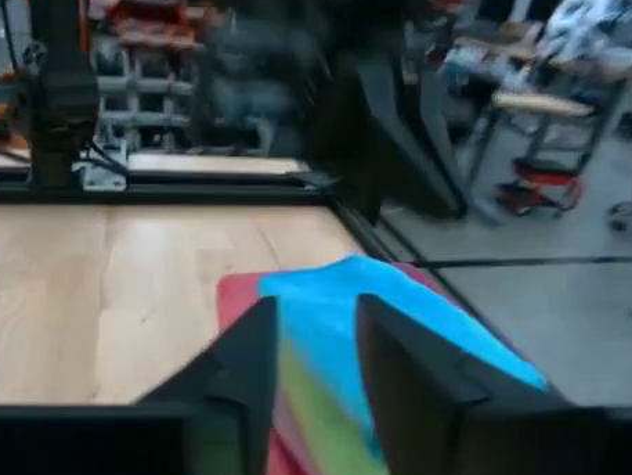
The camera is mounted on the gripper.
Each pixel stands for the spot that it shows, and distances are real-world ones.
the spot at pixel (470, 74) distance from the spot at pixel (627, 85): 394.4 centimetres.
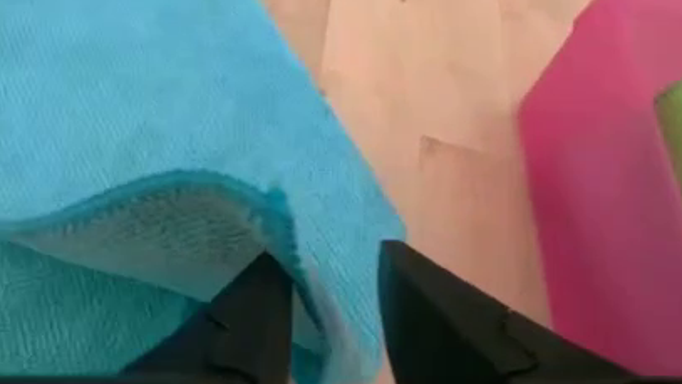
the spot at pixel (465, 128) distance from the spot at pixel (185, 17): 12.9 centimetres.
